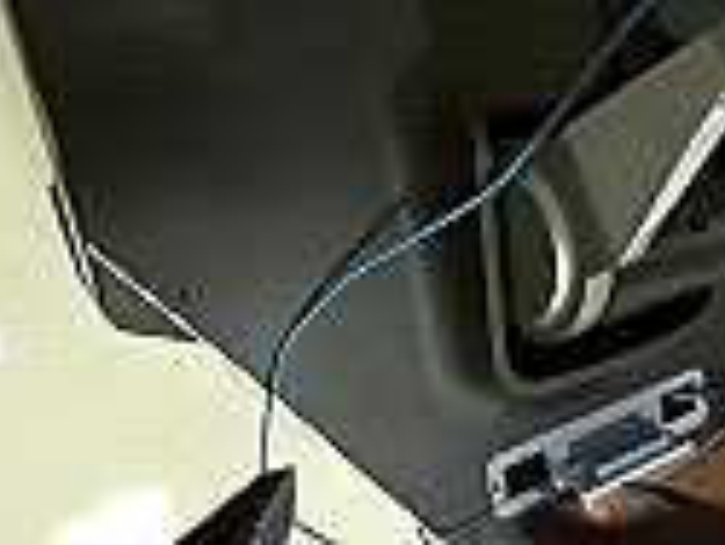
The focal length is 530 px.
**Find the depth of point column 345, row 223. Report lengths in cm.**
Roughly 32.2 centimetres.

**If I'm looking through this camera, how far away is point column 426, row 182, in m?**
Roughly 0.327 metres from the viewpoint.

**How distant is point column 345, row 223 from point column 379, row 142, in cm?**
Best guess: 5.4 centimetres.

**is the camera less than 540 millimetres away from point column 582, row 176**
yes

